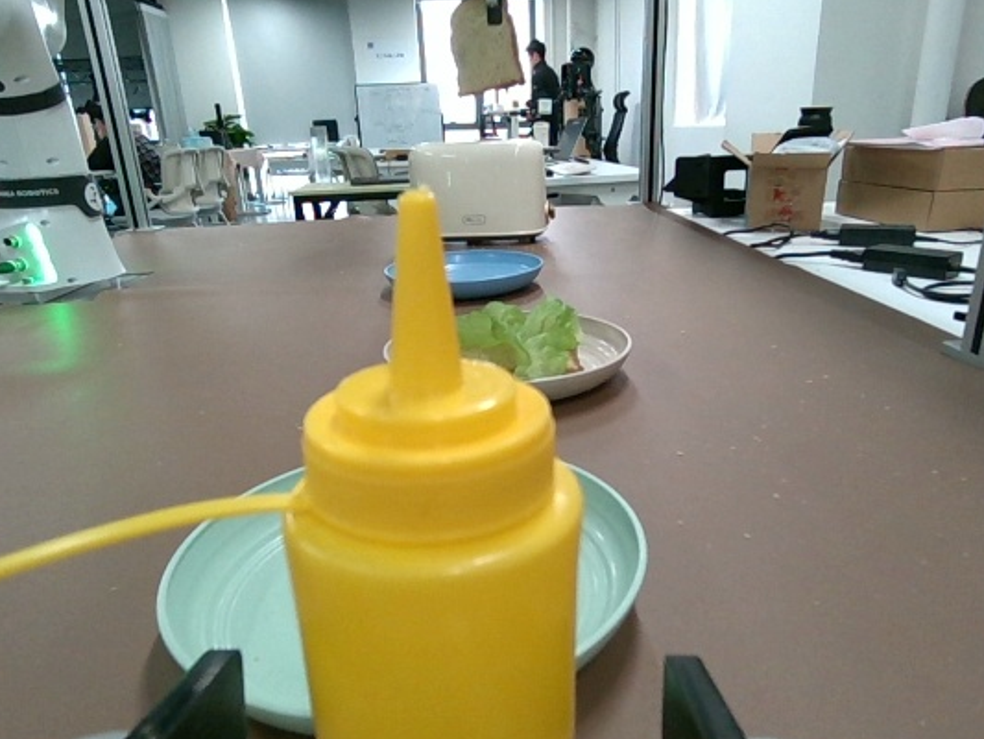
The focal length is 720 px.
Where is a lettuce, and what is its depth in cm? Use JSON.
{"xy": [532, 344], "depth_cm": 54.4}
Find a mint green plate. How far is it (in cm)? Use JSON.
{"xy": [226, 597], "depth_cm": 29.5}
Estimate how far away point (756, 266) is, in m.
0.951
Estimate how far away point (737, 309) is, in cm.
74.6
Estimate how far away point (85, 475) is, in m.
0.438
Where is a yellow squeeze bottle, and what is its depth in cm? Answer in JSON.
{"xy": [434, 514], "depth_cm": 9.2}
